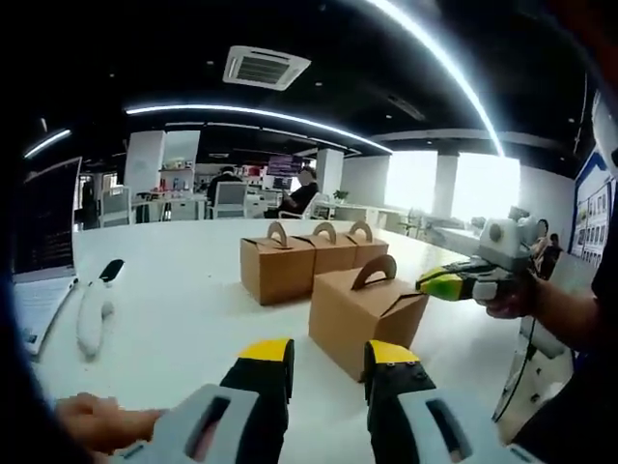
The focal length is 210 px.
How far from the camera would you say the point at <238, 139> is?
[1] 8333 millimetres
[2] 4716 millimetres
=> [2] 4716 millimetres
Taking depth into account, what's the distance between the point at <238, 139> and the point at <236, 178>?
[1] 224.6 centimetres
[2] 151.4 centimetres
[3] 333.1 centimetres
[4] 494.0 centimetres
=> [3] 333.1 centimetres
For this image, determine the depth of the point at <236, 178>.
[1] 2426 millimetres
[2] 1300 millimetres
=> [1] 2426 millimetres
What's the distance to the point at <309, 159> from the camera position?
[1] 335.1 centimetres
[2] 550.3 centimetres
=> [2] 550.3 centimetres
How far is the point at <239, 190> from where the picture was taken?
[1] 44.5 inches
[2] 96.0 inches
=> [2] 96.0 inches
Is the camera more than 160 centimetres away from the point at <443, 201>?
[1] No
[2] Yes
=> [2] Yes
